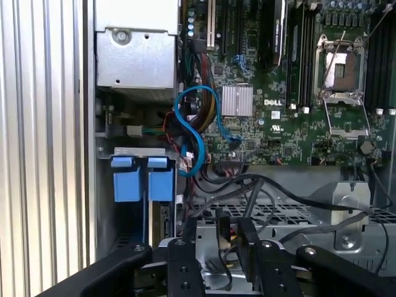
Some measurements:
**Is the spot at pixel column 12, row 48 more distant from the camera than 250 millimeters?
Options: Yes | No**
Yes

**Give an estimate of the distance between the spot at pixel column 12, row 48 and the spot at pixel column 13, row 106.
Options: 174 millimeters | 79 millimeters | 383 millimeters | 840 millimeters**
79 millimeters

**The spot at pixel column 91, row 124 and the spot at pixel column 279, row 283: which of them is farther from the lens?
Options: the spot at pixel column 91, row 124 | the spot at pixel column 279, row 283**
the spot at pixel column 91, row 124

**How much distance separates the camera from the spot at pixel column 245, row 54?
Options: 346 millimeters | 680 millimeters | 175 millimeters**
346 millimeters

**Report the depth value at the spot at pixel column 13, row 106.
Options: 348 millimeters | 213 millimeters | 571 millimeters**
348 millimeters

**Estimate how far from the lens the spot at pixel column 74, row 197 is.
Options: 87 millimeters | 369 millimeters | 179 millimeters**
369 millimeters

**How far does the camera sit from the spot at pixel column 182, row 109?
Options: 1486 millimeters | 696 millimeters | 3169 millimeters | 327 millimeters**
327 millimeters

